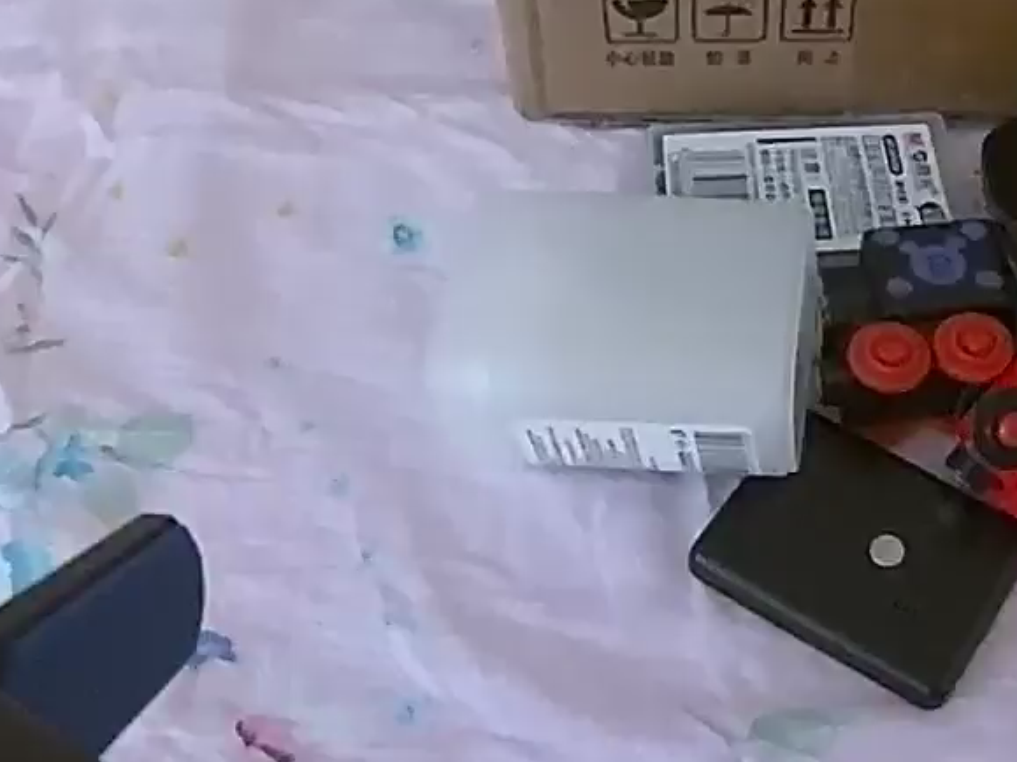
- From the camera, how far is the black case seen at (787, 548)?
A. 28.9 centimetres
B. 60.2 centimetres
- A.
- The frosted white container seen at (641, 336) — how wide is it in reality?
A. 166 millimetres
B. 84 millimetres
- B.
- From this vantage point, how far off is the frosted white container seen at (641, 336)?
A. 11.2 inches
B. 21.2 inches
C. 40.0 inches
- A.
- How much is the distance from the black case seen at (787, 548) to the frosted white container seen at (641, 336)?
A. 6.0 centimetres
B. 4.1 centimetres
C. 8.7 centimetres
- A.
